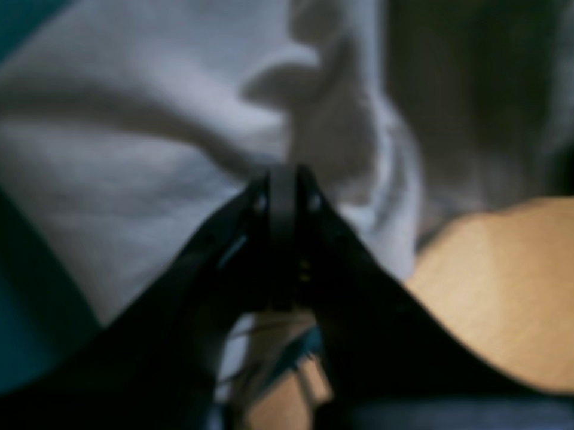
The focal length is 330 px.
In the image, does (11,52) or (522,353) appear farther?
(522,353)

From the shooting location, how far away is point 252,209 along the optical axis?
0.302 ft

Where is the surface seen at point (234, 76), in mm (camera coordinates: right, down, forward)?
(-20, -53, 124)

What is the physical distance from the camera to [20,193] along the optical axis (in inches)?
4.23

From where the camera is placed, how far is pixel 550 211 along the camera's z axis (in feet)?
3.487

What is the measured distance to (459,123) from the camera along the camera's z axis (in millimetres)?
156

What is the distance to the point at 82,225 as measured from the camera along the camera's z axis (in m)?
0.111

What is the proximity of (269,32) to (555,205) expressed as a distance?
128.9 cm

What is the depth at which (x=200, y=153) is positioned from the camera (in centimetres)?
12.3

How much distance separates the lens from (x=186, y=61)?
0.119 meters

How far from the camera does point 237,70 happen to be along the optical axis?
125 mm

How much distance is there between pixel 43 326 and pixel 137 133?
0.272ft

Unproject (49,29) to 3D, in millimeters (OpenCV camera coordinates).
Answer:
(-84, -66, 113)

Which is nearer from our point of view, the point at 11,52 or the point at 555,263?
the point at 11,52

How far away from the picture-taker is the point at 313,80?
0.429 feet

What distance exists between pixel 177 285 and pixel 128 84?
8.1 centimetres

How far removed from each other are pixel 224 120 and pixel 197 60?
0.024 meters

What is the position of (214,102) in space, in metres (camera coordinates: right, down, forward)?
(-0.027, -0.042, 0.122)

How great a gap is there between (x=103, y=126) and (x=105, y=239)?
40 millimetres

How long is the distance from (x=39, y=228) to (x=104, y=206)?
0.072 ft

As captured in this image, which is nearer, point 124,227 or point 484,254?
point 124,227
